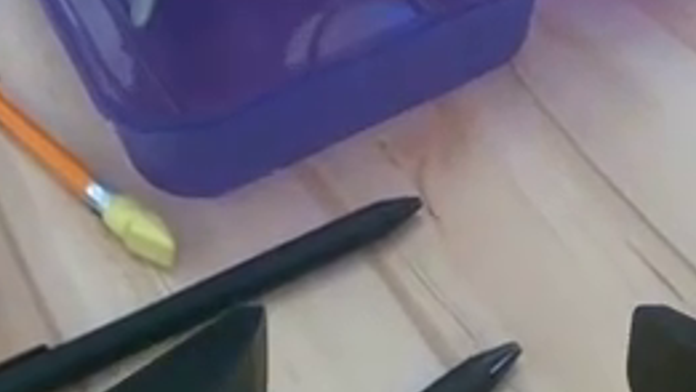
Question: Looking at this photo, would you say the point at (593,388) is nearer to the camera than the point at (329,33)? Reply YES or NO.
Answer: YES

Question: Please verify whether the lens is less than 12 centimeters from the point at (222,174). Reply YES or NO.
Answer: NO

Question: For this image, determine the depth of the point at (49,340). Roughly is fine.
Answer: about 22 centimeters

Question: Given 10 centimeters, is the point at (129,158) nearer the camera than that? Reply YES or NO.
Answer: NO

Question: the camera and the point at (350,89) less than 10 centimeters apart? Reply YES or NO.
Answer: NO

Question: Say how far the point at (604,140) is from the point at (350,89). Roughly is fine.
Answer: about 8 centimeters

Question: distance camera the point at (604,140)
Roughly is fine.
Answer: about 25 centimeters

